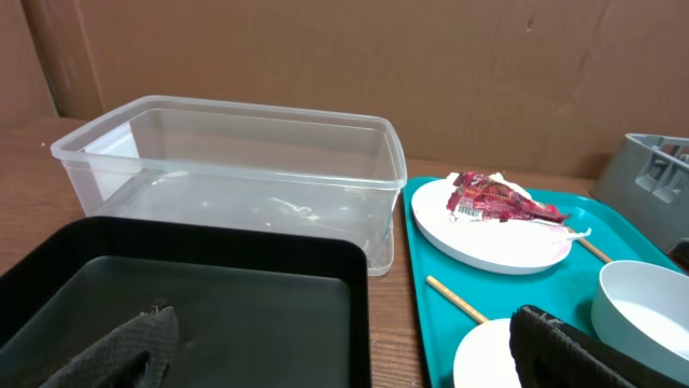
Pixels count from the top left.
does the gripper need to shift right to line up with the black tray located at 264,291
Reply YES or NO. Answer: NO
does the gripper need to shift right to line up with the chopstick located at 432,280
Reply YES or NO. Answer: YES
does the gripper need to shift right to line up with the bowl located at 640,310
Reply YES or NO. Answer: YES
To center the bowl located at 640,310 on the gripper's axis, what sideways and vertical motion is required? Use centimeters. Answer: right 28 centimeters, then down 17 centimeters
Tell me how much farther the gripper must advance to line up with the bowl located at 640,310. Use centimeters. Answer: roughly 18 centimeters
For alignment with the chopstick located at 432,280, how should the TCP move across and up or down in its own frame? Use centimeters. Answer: right 8 centimeters, then down 15 centimeters
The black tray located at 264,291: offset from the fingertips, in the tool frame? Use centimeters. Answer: left 7 centimeters, then down 15 centimeters, then forward 18 centimeters
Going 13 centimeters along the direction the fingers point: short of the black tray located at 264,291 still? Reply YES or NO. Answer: YES
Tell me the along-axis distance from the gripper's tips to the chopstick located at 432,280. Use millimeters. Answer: roughly 200 millimeters
